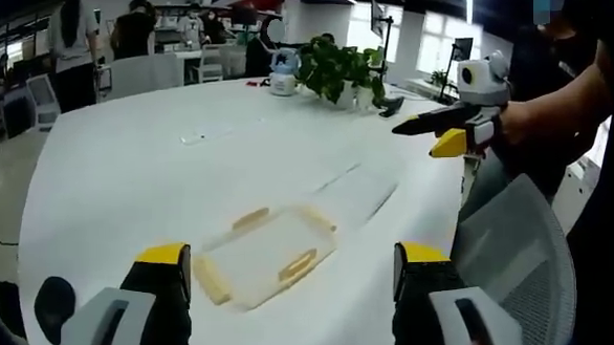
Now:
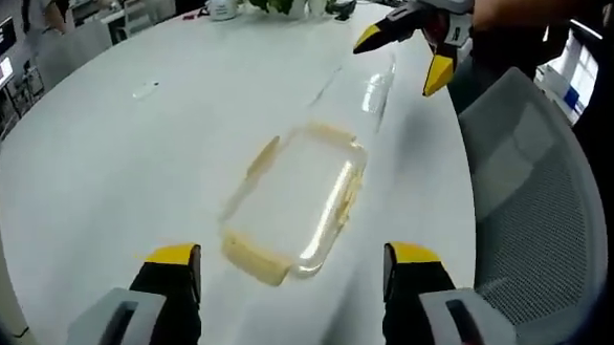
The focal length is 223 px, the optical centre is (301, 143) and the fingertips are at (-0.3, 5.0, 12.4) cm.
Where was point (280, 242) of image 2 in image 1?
[236, 280]
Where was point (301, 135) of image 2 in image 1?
[290, 213]
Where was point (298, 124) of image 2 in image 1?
[293, 204]
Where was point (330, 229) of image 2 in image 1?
[275, 286]
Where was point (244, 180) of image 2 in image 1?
[231, 230]
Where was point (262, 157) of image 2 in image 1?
[248, 219]
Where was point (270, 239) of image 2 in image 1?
[230, 275]
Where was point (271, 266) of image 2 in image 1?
[221, 291]
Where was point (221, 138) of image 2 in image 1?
[230, 195]
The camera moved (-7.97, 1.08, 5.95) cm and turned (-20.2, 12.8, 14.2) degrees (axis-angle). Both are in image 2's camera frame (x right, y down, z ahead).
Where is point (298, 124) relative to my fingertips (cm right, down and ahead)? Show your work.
Same point in image 1: (293, 204)
Lens distortion: small
Without the rotation = (293, 204) rotated by (20.2, -12.8, -14.2) degrees = (249, 131)
Parallax in x = 249 - 298 = -49 px
Pixels from centre = 249 - 301 = -52 px
Depth = (focal length * move right - pixels from centre * move ahead) / parallax = (223 * (-7.97) - (-52) * 5.95) / (-49) = (-1777.31 - (-309.4)) / (-49) = -1467.91 / (-49) = 30.0 cm
Right of the camera = (x - centre x) * depth / focal length = (298 - 301) * 30.0 / 223 = -0.4 cm
Down from the camera = (y - centre y) * depth / focal length = (124 - 143) * 30.0 / 223 = -2.6 cm
Offset = (right, down, depth) - fingertips = (-0.4, -2.6, 30.0) - (-0.3, 5.0, 12.4) = (-0.1, -7.6, 17.6) cm
Is that point where the fingertips would close? no
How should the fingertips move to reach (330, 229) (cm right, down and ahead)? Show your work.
Same point in image 1: (275, 286)
Lens distortion: large, but it mostly cancels out here
Without the rotation = (275, 286) rotated by (20.2, -12.8, -14.2) degrees = (254, 203)
Parallax in x = 254 - 330 = -76 px
Pixels from centre = 254 - 301 = -47 px
Depth = (focal length * move right - pixels from centre * move ahead) / parallax = (223 * (-7.97) - (-47) * 5.95) / (-76) = (-1777.31 - (-279.65)) / (-76) = -1497.66 / (-76) = 19.7 cm
Right of the camera ~ 2.7 cm
Down from the camera ~ 8.1 cm
Offset = (right, down, depth) - fingertips = (2.7, 8.1, 19.7) - (-0.3, 5.0, 12.4) = (3.0, 3.1, 7.3) cm
Is that point where the fingertips would close? no
